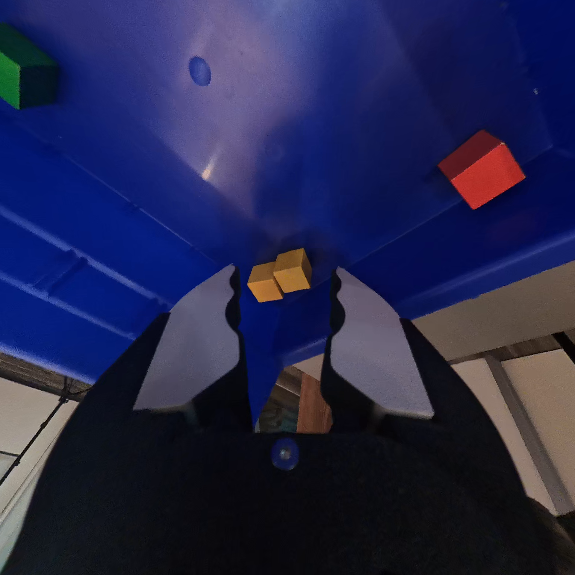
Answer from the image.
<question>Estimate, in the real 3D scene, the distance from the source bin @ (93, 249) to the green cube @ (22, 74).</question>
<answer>7.5 centimeters.</answer>
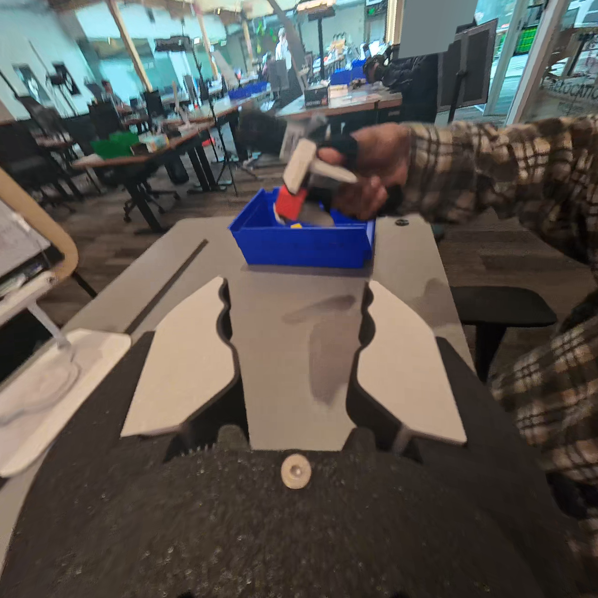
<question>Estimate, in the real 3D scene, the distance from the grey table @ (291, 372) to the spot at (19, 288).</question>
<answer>38.9 centimeters.</answer>
